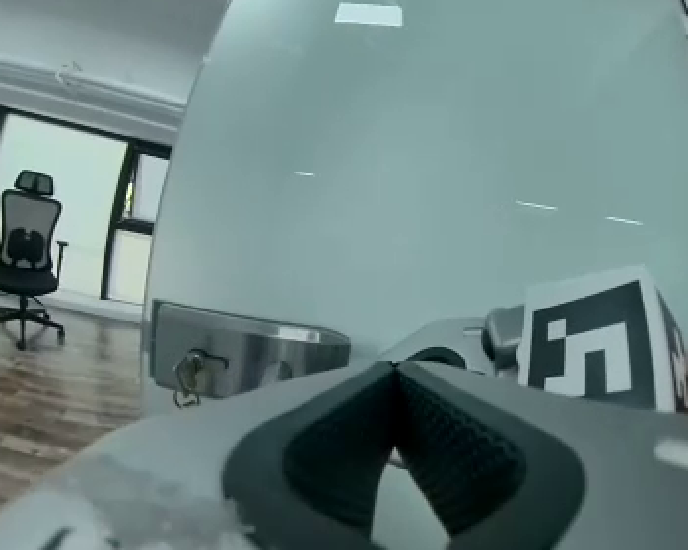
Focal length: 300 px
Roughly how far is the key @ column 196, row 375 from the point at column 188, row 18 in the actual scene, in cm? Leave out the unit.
349
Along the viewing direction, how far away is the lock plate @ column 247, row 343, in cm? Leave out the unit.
27
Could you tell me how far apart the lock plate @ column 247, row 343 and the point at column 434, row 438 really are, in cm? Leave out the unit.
22
